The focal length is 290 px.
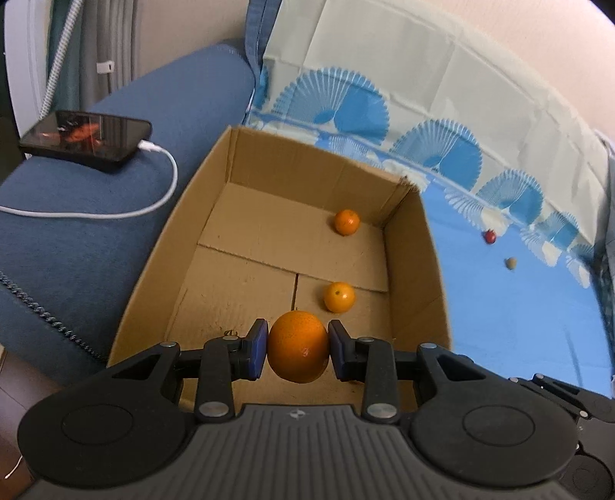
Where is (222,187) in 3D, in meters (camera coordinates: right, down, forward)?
(-0.114, -0.103, 0.403)

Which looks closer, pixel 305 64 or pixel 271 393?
pixel 271 393

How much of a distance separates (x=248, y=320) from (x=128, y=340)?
150 mm

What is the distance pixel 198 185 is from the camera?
288 millimetres

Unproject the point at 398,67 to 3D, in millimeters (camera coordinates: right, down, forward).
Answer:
(217, -418, 503)

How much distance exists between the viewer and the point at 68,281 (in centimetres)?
16.3

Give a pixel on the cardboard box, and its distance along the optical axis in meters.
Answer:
[415,269], 0.335 meters

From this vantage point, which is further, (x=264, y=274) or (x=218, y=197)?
(x=218, y=197)

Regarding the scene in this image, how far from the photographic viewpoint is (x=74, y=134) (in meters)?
0.203

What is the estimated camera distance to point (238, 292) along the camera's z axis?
0.326 metres

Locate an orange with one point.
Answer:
(298, 346)

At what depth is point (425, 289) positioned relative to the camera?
0.304m

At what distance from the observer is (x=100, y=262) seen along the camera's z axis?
19.3 cm

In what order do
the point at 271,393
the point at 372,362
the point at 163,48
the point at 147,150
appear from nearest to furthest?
the point at 372,362 < the point at 147,150 < the point at 271,393 < the point at 163,48

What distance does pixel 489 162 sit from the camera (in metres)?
0.614

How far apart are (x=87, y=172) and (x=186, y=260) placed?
149mm

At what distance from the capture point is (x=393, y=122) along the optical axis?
58.6 cm

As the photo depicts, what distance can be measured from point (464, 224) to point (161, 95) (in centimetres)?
65.4

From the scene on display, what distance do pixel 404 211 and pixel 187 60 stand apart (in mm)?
477
